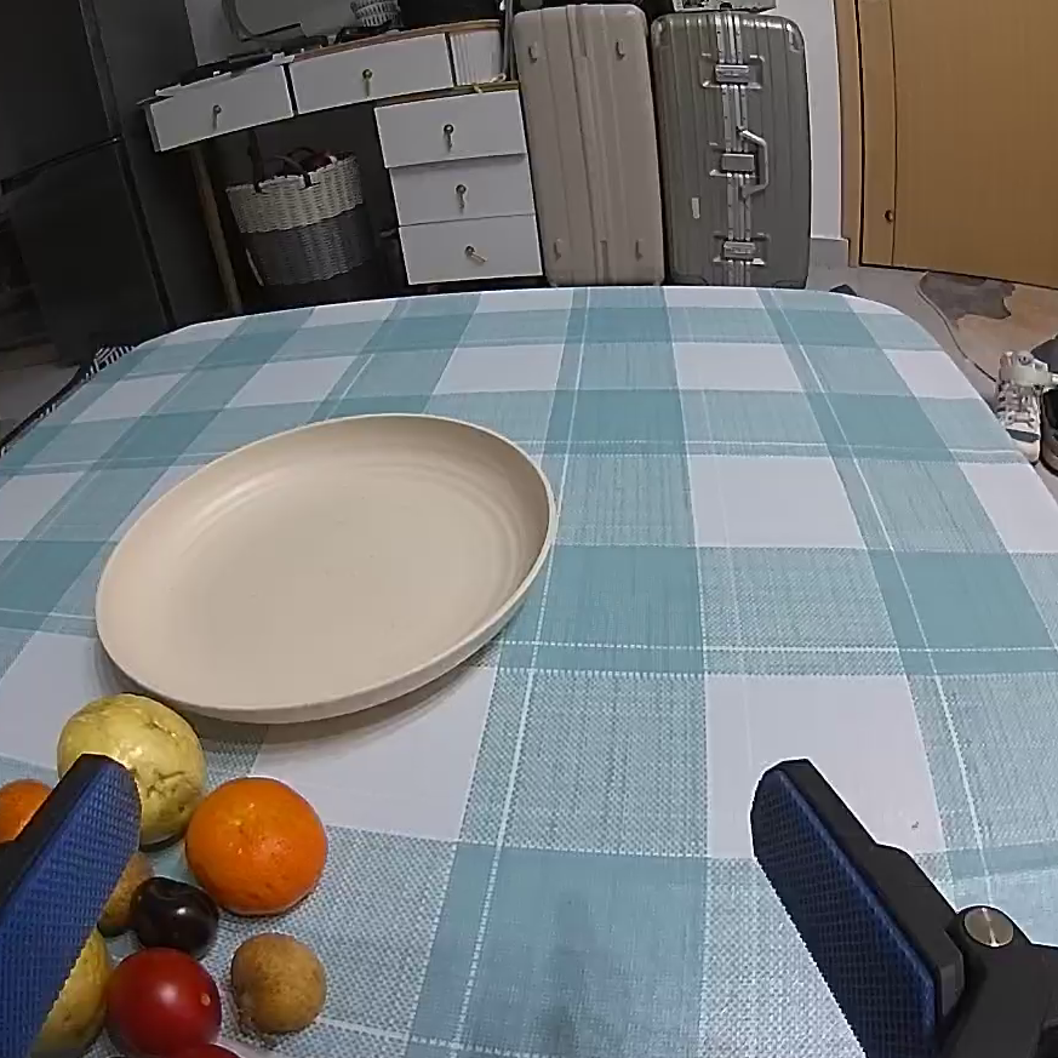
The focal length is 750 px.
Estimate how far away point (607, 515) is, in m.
0.328
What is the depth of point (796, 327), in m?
0.472
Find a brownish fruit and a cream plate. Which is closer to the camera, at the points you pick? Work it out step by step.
Brownish fruit: pixel (273, 973), depth ~ 16.1 cm
Cream plate: pixel (333, 562), depth ~ 32.4 cm
Compare the depths: 16.1 < 32.4
Answer: brownish fruit
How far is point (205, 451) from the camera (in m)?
0.448
